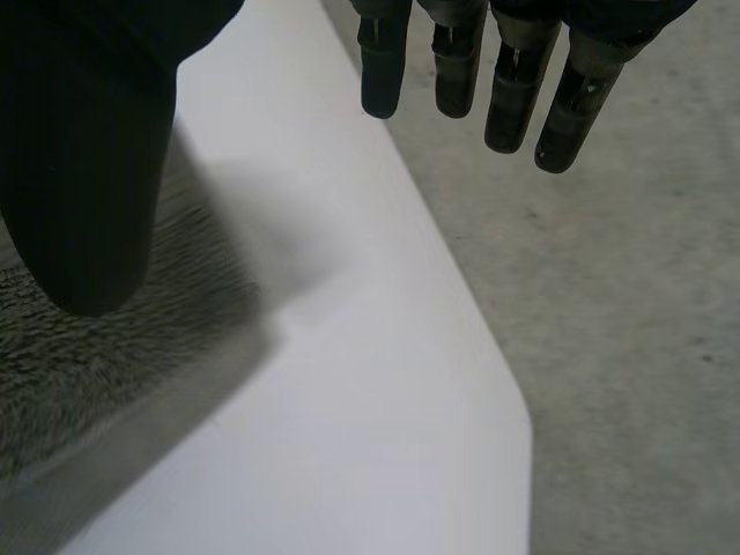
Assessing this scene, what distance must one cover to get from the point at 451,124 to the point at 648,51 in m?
0.204

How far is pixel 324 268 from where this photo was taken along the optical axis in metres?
0.289

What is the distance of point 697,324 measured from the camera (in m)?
0.499

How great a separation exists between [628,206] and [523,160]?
12.3 cm

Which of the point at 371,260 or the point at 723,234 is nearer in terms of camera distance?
the point at 371,260

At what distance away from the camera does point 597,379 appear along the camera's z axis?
21.87 inches

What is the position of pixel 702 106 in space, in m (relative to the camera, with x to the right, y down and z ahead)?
(0.332, -0.164, 0.444)

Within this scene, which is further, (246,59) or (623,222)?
(623,222)

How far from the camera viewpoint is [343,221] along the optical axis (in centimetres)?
34.1

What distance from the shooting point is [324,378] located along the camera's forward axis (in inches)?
9.68

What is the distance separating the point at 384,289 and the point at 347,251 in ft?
0.155

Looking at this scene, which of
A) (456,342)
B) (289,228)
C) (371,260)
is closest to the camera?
(289,228)

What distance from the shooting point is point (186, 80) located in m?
0.245

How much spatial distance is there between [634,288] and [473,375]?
0.221 metres

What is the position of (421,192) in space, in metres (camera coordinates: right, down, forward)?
(0.069, -0.101, 0.566)

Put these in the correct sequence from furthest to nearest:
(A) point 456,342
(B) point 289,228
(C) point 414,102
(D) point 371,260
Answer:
1. (C) point 414,102
2. (A) point 456,342
3. (D) point 371,260
4. (B) point 289,228

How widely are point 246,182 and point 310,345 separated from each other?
98 millimetres

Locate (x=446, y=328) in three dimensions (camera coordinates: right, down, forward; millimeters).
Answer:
(78, 53, 440)

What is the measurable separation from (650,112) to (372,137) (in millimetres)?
285

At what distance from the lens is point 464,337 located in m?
0.479

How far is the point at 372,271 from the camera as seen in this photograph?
34.9 cm

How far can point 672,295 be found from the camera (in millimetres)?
500
